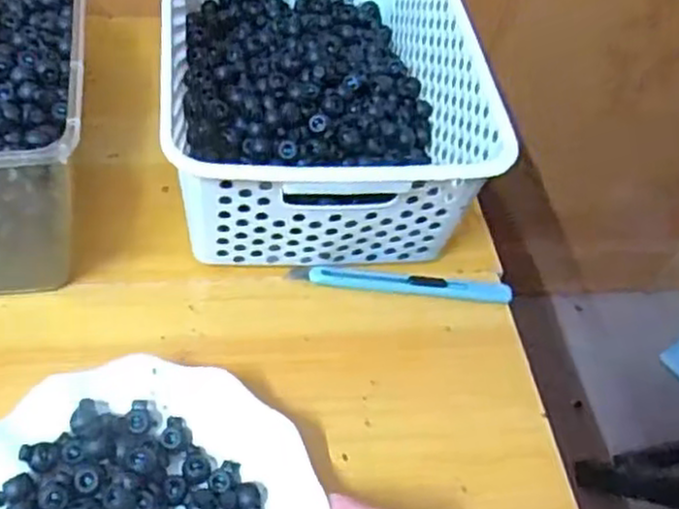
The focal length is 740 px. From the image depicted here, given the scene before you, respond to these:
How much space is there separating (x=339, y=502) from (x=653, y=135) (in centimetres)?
110.7

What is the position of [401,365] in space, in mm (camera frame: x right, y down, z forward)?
(38, 70, 476)

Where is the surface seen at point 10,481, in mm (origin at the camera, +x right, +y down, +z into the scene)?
(-165, 114, 358)

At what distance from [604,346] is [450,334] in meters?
0.782

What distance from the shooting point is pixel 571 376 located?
109.4 cm

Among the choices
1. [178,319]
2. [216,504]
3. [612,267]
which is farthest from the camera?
[612,267]

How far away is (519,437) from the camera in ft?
1.481

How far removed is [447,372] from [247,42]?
28.9 cm

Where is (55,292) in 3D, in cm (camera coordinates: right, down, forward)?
(-18.6, 2.5, 46.9)

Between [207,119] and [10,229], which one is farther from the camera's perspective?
[207,119]

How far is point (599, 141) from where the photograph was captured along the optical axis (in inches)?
54.44

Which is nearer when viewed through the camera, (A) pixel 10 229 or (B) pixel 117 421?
(B) pixel 117 421

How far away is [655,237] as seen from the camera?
1.348 meters

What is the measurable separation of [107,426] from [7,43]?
0.888ft

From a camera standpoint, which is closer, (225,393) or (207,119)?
(225,393)

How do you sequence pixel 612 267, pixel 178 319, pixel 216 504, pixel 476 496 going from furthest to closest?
pixel 612 267 > pixel 178 319 > pixel 476 496 > pixel 216 504

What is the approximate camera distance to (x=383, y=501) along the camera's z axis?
426mm

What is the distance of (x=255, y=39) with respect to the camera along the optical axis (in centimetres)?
56.8

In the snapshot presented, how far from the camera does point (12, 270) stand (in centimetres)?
45.5

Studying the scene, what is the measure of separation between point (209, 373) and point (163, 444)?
4.7 centimetres

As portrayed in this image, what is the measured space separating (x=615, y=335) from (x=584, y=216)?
12.86 inches

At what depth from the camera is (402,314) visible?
0.499 metres

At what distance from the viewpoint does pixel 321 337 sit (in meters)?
0.478
